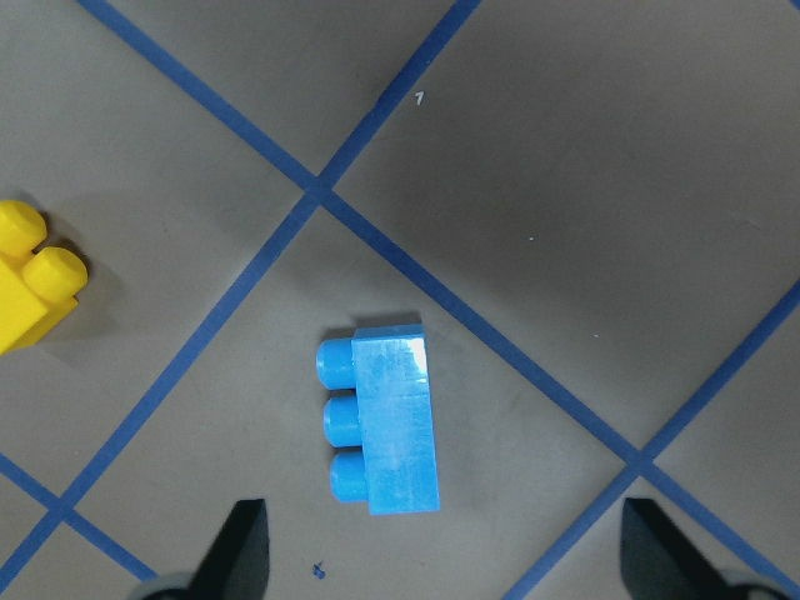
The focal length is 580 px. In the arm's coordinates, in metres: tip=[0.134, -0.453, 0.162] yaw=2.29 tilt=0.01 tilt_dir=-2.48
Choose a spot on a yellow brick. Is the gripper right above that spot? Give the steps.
Yellow brick: at (31, 280)
Where the gripper would land: (429, 388)
Offset right in the picture ~ -0.200 m
Offset up in the picture ~ 0.058 m
Picture right, in the arm's axes = (cos(yaw), sin(yaw)) = (cos(2.29), sin(2.29)) = (-0.659, 0.752)
Picture up, in the arm's axes = (-sin(yaw), cos(yaw)) = (-0.752, -0.659)
Move = offset right * picture right + offset up * picture up = -0.200 * (-0.659, 0.752) + 0.058 * (-0.752, -0.659) = (0.088, -0.189) m
New position = tip + move = (0.134, -0.453) + (0.088, -0.189) = (0.222, -0.642) m
Distance to move = sqrt(0.088**2 + (-0.189)**2) = 0.208 m
Lined up (within 0.02 m)? 0.208 >= 0.02, so no
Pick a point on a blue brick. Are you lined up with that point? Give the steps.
Blue brick: at (381, 418)
Where the gripper would land: (429, 388)
Offset right in the picture ~ -0.025 m
Offset up in the picture ~ -0.015 m
Picture right, in the arm's axes = (cos(yaw), sin(yaw)) = (cos(2.29), sin(2.29)) = (-0.659, 0.752)
Picture up, in the arm's axes = (-sin(yaw), cos(yaw)) = (-0.752, -0.659)
Move = offset right * picture right + offset up * picture up = -0.025 * (-0.659, 0.752) + (-0.015) * (-0.752, -0.659) = (0.028, -0.009) m
New position = tip + move = (0.134, -0.453) + (0.028, -0.009) = (0.162, -0.462) m
Distance to move = sqrt(0.028**2 + (-0.009)**2) = 0.029 m
Lined up (within 0.02 m)? 0.029 >= 0.02, so no
